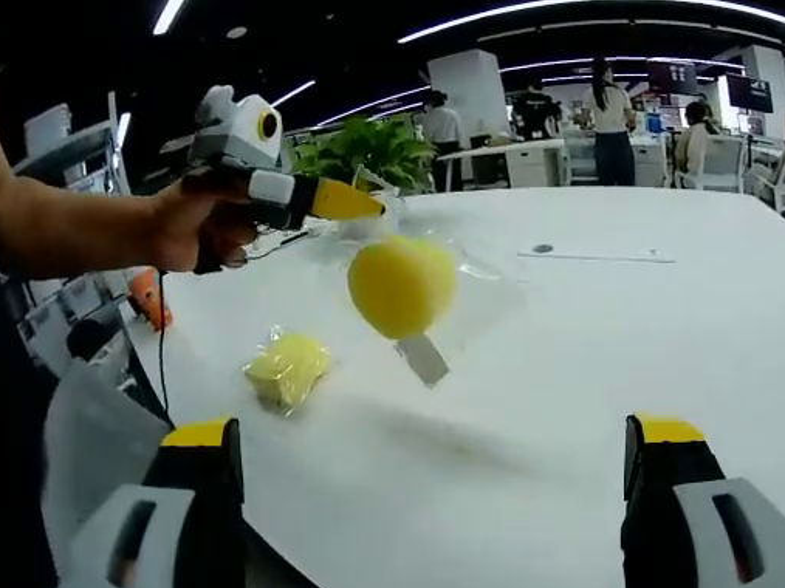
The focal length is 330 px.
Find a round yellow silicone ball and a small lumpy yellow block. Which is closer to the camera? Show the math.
Round yellow silicone ball: at (401, 285), depth ≈ 20.9 cm
Small lumpy yellow block: at (290, 367), depth ≈ 33.6 cm
Depths: 20.9 < 33.6
Closer: round yellow silicone ball
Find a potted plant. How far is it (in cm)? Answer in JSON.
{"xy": [377, 153], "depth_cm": 74.2}
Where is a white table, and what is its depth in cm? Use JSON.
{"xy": [661, 347], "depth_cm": 28.8}
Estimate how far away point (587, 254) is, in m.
0.539
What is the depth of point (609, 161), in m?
2.285
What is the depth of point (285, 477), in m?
0.236
